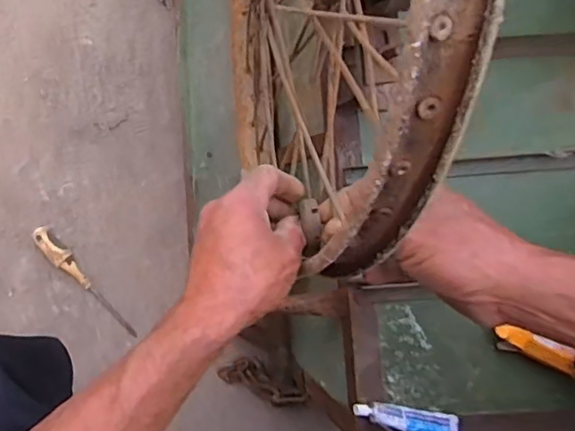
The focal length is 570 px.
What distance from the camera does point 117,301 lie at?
0.840m

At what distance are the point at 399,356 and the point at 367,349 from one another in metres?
0.033

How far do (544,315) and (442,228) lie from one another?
0.071m

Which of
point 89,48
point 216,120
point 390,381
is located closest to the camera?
point 390,381

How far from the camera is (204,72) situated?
83.8 centimetres

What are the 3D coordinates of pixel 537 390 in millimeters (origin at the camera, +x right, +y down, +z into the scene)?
(240, 174, 688)

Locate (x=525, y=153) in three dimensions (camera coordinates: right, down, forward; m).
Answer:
(0.234, -0.068, 0.674)

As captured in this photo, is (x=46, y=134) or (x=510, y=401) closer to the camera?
(x=510, y=401)

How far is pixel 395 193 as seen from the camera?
1.193 ft

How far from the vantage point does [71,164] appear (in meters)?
0.868

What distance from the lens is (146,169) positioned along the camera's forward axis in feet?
3.013

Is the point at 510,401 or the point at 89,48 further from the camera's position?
the point at 89,48

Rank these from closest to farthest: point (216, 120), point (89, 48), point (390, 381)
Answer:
point (390, 381) → point (216, 120) → point (89, 48)

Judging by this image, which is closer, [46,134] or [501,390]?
[501,390]

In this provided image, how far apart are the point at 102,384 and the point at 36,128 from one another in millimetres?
636

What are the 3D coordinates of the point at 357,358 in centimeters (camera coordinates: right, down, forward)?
(6.3, 14.5, 64.4)

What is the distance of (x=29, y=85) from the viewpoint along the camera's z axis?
0.877 metres

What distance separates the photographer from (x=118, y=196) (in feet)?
2.896

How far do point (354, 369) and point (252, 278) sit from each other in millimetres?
289

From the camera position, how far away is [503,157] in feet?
2.233

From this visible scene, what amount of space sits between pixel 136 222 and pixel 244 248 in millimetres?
517

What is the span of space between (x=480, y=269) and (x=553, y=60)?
40.9 centimetres

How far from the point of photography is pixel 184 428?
2.784ft
